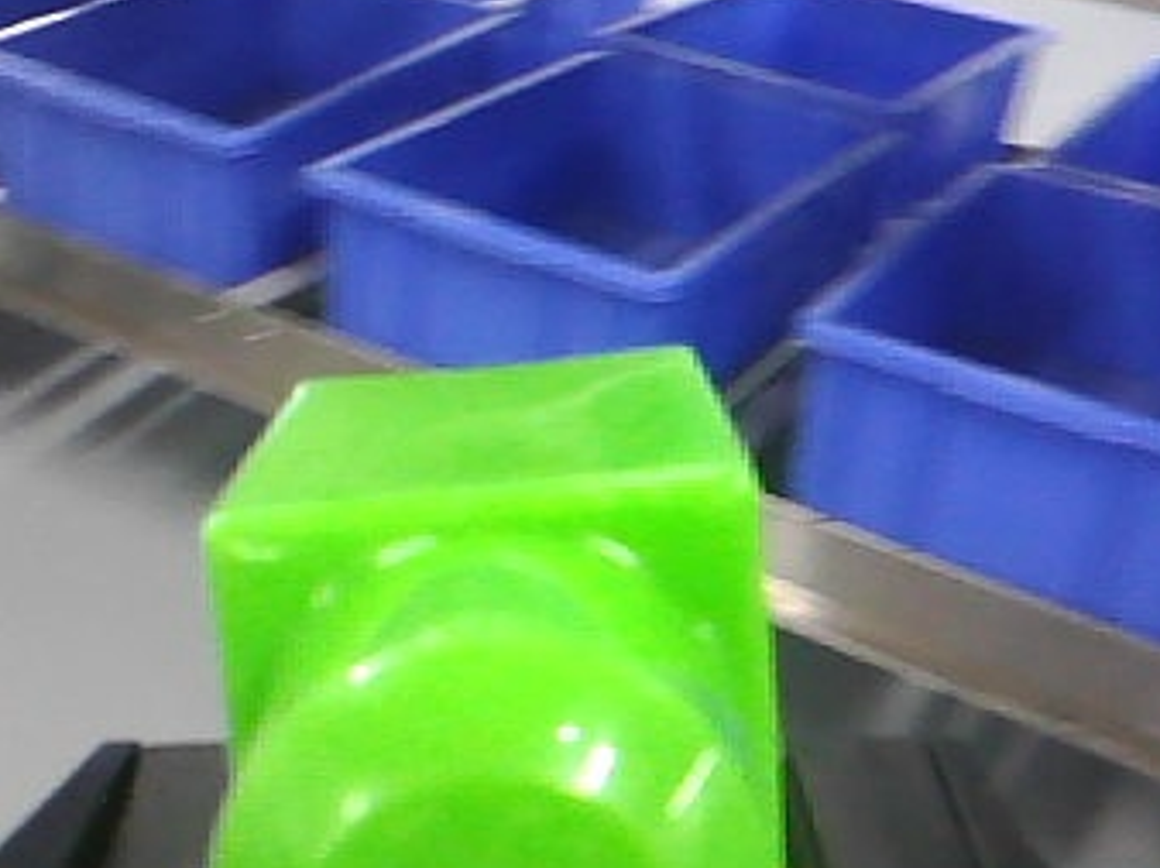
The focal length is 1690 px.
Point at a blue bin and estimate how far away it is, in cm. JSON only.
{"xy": [619, 204], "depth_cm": 186.6}
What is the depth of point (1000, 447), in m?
1.16
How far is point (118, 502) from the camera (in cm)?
195.0
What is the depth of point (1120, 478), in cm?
106.7
